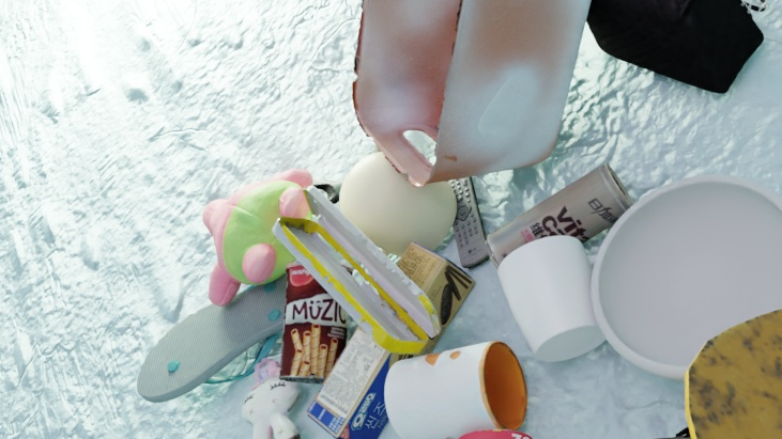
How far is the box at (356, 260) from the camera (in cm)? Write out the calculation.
Edge pixels: (291, 217), (424, 351)
True size ≈ 18.3 cm
Size in the image = √((424 - 291)² + (351 - 217)²) = 189 px
Focal length ≈ 980 px
Distance = focal length × true size / size in the image = 980 × 18.3 / 189 = 94.9 cm
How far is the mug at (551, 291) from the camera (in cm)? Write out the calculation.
Edge pixels: (533, 240), (575, 357)
True size ≈ 11.1 cm
Size in the image = √((575 - 533)² + (357 - 240)²) = 124 px
Distance = focal length × true size / size in the image = 980 × 11.1 / 124 = 87.7 cm
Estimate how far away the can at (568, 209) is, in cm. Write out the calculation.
Edge pixels: (495, 265), (623, 186)
True size ≈ 14.1 cm
Size in the image = √((623 - 495)² + (265 - 186)²) = 150 px
Distance = focal length × true size / size in the image = 980 × 14.1 / 150 = 92.1 cm
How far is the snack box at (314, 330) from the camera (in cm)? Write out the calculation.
Edge pixels: (302, 265), (295, 381)
True size ≈ 12.1 cm
Size in the image = √((302 - 295)² + (381 - 265)²) = 116 px
Distance = focal length × true size / size in the image = 980 × 12.1 / 116 = 102.2 cm
